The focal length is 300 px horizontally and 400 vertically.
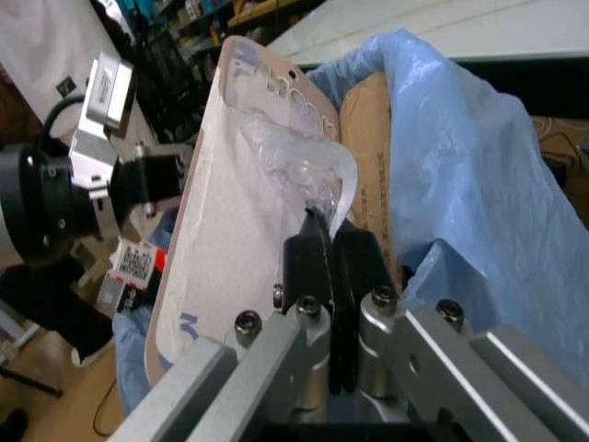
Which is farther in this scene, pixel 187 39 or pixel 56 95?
pixel 187 39

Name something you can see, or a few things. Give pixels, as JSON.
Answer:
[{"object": "clear tray", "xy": [248, 212]}]

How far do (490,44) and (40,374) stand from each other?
2337 millimetres

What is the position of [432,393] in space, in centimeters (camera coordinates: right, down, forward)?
(3.5, 3.1, 7.2)

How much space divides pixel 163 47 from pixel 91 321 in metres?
2.527

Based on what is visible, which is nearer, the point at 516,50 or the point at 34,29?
the point at 516,50

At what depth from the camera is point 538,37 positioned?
22.5cm

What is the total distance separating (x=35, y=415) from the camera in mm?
1521

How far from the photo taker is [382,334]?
0.086 m

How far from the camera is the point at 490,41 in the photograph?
25.3 cm

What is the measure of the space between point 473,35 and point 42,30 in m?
1.122

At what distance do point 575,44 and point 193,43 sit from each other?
3676 millimetres

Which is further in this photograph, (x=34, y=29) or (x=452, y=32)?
(x=34, y=29)

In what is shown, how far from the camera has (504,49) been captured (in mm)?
236

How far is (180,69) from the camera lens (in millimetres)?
3208

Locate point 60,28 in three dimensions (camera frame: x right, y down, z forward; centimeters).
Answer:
(-68.8, -44.2, 88.9)

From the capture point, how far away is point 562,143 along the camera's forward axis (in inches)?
45.52

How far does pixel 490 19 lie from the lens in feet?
0.913
